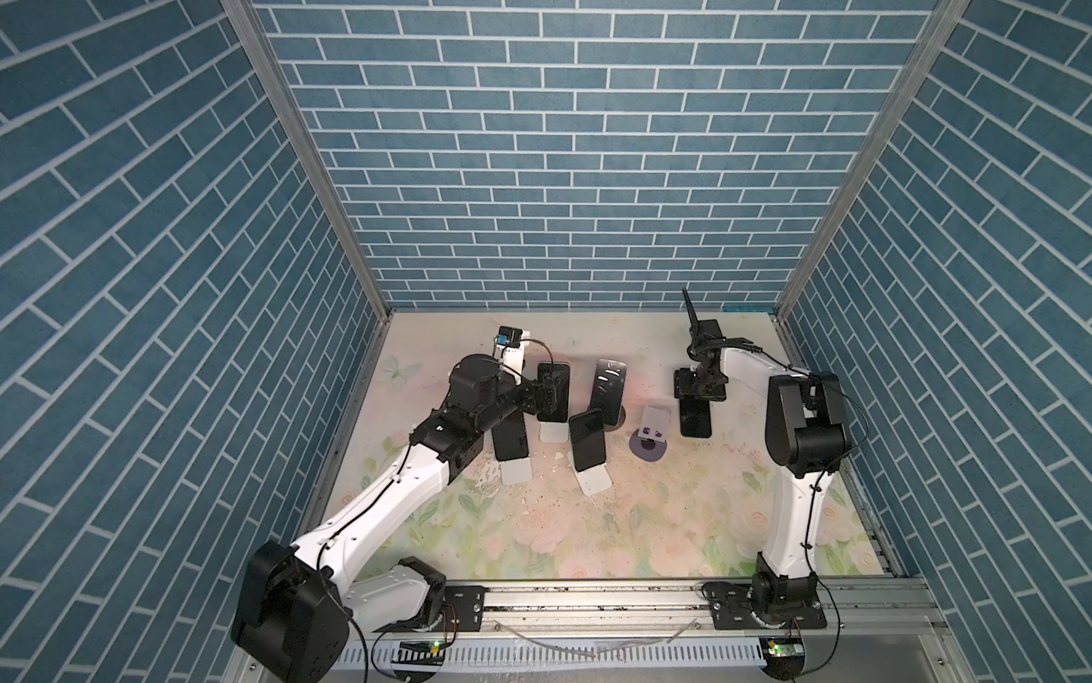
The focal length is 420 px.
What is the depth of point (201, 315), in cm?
64.9
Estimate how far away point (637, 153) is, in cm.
92.1
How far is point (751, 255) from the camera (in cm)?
113.1
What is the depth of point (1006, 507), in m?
0.634
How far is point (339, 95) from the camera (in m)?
0.835
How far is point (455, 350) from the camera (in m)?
1.157
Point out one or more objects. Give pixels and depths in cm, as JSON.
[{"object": "phone on front white stand", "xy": [589, 449], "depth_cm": 90.1}, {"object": "phone on dark round stand", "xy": [609, 387], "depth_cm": 95.3}, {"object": "white slotted cable duct", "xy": [688, 648], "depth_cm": 72.0}, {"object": "aluminium base rail", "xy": [654, 632], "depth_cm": 73.6}, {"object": "white stand", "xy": [555, 432], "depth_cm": 98.0}]
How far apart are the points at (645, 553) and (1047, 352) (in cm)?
69.1
